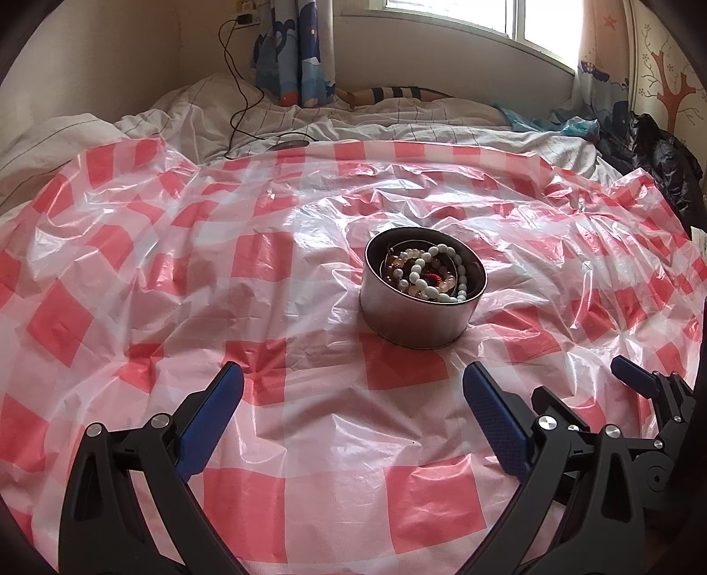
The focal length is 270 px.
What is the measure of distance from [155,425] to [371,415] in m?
0.13

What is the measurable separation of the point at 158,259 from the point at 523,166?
631mm

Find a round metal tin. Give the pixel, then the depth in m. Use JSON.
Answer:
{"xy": [420, 305], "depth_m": 0.170}

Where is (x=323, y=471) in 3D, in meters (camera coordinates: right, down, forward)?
(-0.016, 0.104, 0.130)

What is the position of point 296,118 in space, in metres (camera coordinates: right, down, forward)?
(-0.154, -0.481, 0.651)

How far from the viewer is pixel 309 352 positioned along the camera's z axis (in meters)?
0.19

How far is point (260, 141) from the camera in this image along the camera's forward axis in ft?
1.81

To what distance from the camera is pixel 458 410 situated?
156 millimetres

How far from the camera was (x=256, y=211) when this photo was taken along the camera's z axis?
30.5cm

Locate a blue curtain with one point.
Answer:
(296,49)

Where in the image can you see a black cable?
(238,89)

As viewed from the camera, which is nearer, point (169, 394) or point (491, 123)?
point (169, 394)

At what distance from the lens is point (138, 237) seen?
24.1cm

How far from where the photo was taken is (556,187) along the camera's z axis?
444mm

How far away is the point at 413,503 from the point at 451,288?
6.07 inches

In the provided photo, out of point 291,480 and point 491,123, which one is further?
point 491,123

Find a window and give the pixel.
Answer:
[508, 21]

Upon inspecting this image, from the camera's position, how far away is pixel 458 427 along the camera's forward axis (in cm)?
15.0

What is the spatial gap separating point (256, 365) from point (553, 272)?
304 mm

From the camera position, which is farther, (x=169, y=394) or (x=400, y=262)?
(x=400, y=262)

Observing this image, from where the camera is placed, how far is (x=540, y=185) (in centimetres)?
44.4

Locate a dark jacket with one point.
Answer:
[662,168]
